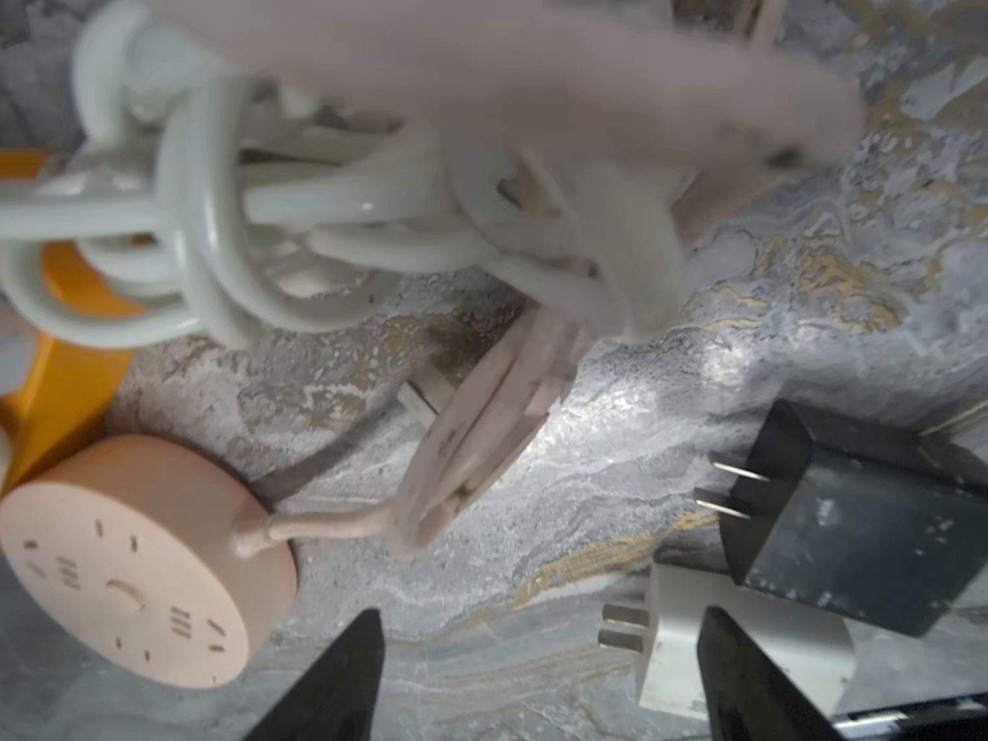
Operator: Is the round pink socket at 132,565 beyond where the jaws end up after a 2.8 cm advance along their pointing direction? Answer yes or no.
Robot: Yes.
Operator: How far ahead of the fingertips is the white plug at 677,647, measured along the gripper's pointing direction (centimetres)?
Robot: ~2.7 cm.
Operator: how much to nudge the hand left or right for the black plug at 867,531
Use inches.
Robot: 3.1 in to the right.
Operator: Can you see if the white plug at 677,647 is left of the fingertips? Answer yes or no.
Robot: No.
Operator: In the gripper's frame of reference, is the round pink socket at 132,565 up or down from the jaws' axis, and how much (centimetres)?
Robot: 3.9 cm down.
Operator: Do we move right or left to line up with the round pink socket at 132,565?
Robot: Left.
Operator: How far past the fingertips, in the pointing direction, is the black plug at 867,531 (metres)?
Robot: ~0.021 m.
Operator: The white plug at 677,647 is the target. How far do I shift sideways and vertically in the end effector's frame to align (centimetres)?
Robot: 4.0 cm to the right, 4.3 cm down.
